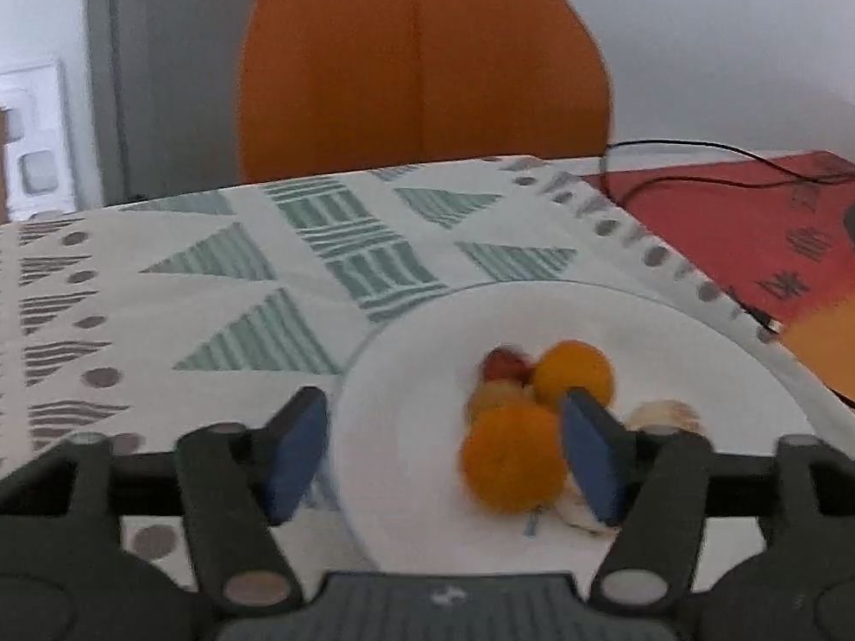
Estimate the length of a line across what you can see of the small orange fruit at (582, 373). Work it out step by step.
True size ≈ 3.5 cm
Edges: (533, 376), (613, 372)
Size in the image = sqrt((613 - 533)^2 + (376 - 372)^2) = 80 px
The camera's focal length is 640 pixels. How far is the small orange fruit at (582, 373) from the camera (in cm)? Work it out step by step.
Distance from the camera = focal length * true size / size in the image = 640 * 3.5 / 80 = 28.0 cm
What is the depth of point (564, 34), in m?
0.77
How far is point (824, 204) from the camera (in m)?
0.58
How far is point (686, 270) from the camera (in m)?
0.39
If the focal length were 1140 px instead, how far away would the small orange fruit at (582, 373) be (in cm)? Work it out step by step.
Distance from the camera = focal length * true size / size in the image = 1140 * 3.5 / 80 = 49.9 cm
